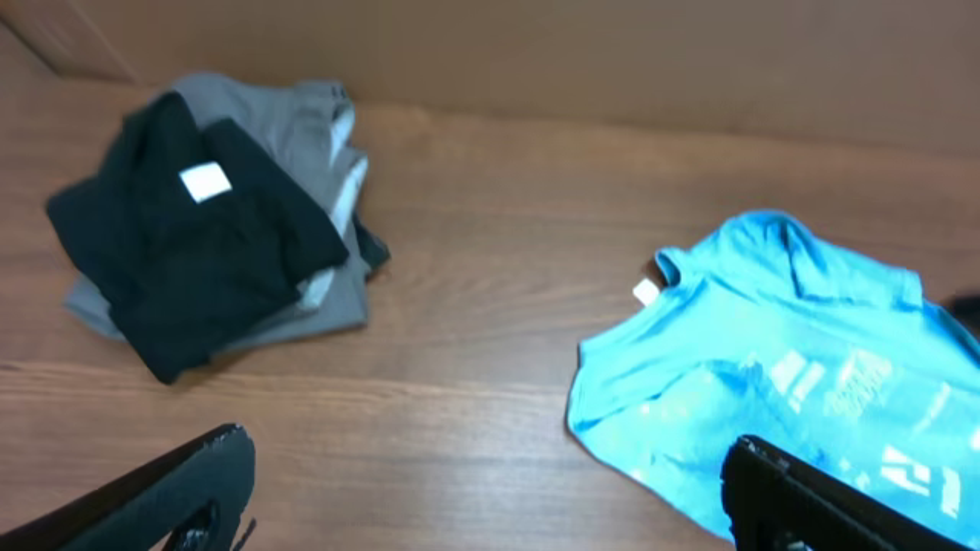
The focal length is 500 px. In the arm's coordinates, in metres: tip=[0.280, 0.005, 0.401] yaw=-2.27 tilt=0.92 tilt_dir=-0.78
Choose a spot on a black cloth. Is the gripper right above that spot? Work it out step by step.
Black cloth: at (195, 267)
Where the gripper would land: (441, 508)
Gap right in the picture ≈ -0.230 m
Gap up in the picture ≈ 0.189 m
Picture right, in the arm's axes = (cos(yaw), sin(yaw)) = (cos(-2.27), sin(-2.27)) = (-0.644, -0.765)
Picture up, in the arm's axes = (-sin(yaw), cos(yaw)) = (0.765, -0.644)
Move = gap right × picture right + gap up × picture up = -0.230 × (-0.644, -0.765) + 0.189 × (0.765, -0.644) = (0.293, 0.054) m
Goal = tip + move = (0.280, 0.005) + (0.293, 0.054) = (0.573, 0.059) m
Length of the move = √(0.293² + 0.054²) = 0.298 m
Lined up (within 0.02 m)? 0.298 ≥ 0.02, so no
